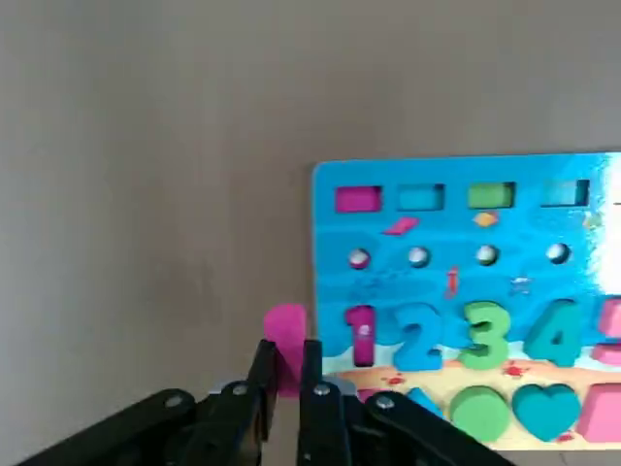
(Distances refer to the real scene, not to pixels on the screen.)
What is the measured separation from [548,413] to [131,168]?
0.899 ft

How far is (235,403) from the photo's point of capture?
102 millimetres

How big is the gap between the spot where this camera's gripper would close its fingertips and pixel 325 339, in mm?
63

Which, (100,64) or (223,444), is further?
(100,64)

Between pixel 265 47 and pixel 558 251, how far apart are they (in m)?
0.191

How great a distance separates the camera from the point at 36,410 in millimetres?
237

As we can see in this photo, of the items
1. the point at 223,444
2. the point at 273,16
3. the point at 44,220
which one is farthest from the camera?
the point at 44,220

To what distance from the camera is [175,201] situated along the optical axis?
0.209 meters

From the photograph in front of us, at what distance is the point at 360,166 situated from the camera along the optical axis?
0.647 feet

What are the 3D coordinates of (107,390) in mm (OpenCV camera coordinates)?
(-128, 95, 233)

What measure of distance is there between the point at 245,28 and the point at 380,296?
158 mm

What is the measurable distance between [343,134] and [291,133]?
2.8 centimetres

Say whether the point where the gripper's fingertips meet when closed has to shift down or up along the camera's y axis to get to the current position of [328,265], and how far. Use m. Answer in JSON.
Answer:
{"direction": "up", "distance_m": 0.036}

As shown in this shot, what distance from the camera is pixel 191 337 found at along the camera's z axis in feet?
0.740

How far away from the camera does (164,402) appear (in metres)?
0.101

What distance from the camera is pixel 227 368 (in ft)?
0.752

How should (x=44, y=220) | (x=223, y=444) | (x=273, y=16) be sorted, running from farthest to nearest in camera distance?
(x=44, y=220) → (x=273, y=16) → (x=223, y=444)

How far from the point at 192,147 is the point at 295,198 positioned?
0.062 m

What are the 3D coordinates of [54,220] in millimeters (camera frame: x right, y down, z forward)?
(-147, -10, 213)

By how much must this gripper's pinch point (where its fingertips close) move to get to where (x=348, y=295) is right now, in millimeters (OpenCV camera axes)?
(29, -19, 55)

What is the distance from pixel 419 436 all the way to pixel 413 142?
5.93 inches

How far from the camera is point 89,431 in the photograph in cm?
9.1

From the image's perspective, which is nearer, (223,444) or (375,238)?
(223,444)

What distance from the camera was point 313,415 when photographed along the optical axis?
9.6 centimetres

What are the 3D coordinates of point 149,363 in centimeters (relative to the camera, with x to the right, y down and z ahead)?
(-9.9, 7.7, 22.9)

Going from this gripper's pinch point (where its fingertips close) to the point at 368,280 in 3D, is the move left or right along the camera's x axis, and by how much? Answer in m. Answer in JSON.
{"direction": "right", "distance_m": 0.039}
